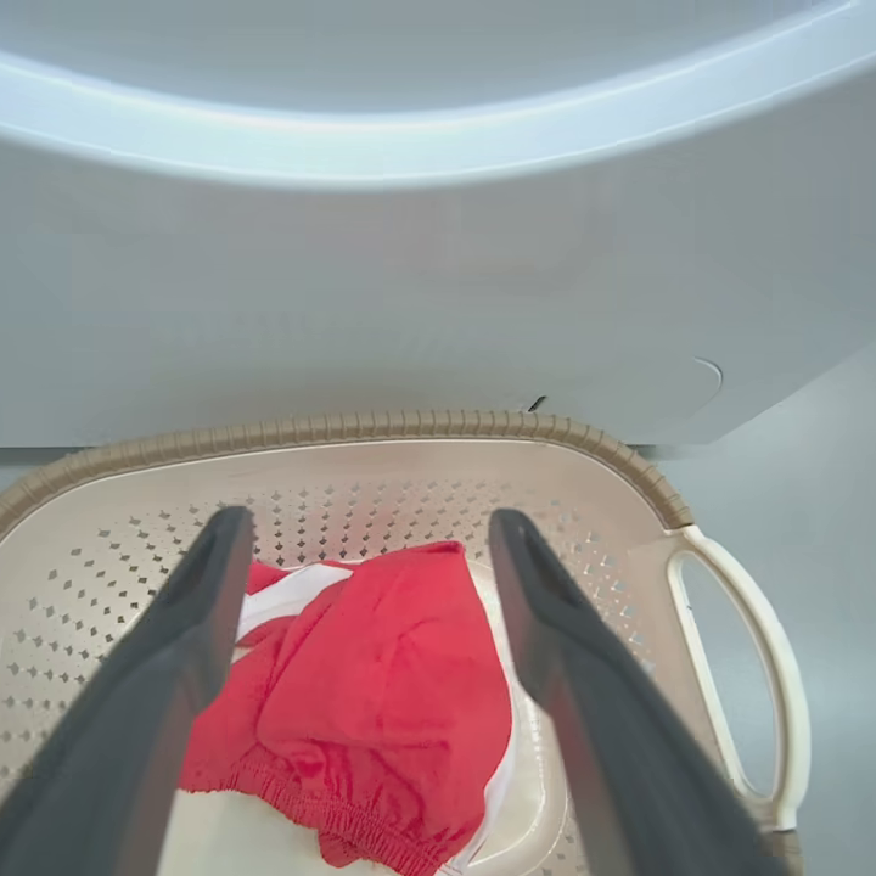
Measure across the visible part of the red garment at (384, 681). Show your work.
Actual span ≈ 12.1 cm
Endpoints: (310, 826), (455, 543)
Span in pixels = √((455 − 310)² + (826 − 543)²) = 318 px
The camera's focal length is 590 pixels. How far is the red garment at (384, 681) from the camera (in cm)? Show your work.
Depth = focal length × actual span / span in pixels = 590 × 12.1 / 318 = 22.4 cm
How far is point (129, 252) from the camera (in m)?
0.18
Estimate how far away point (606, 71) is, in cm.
15.2
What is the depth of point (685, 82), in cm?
15.0
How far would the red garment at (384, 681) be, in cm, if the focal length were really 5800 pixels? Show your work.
Depth = focal length × actual span / span in pixels = 5800 × 12.1 / 318 = 220.7 cm
